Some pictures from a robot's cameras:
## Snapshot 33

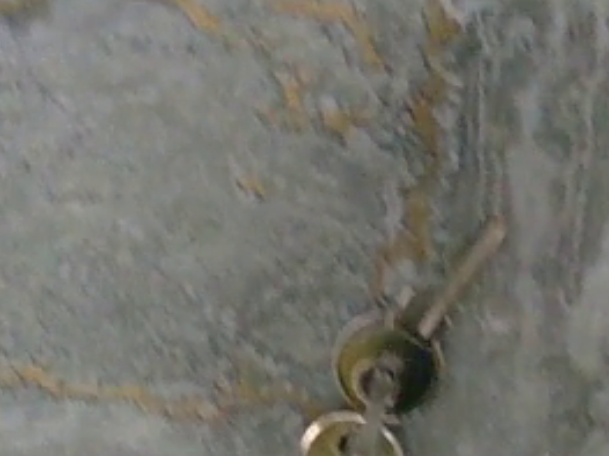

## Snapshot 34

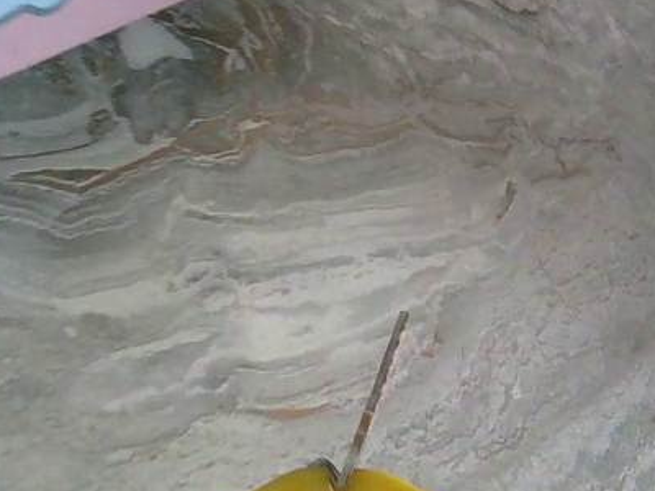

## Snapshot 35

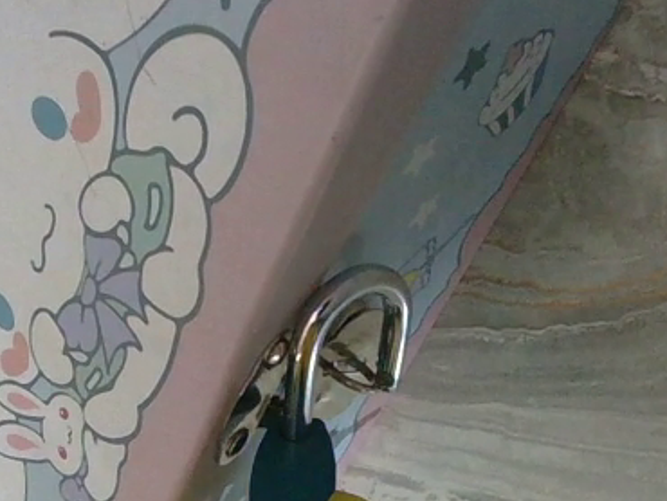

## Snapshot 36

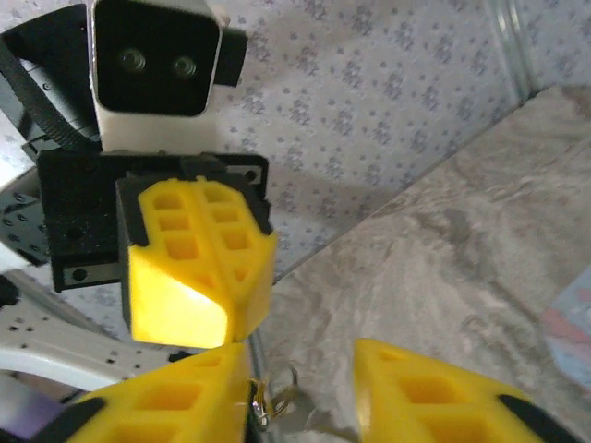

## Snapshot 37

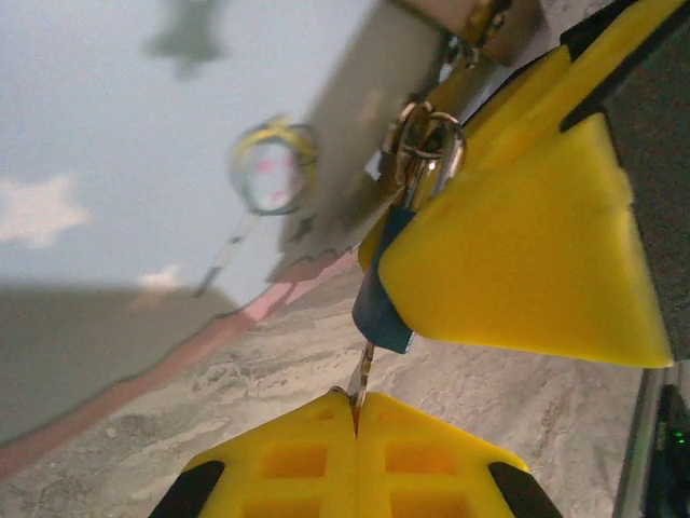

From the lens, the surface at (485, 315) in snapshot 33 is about 11 cm away.
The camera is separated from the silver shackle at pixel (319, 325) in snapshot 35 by 9 cm.
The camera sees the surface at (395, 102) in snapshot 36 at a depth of 69 cm.
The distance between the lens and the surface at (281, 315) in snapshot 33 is 12 cm.
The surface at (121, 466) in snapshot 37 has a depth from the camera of 12 cm.
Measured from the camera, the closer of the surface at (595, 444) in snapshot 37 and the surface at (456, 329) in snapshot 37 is the surface at (456, 329) in snapshot 37.
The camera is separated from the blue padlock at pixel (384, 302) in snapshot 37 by 8 cm.
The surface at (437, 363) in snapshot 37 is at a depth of 23 cm.
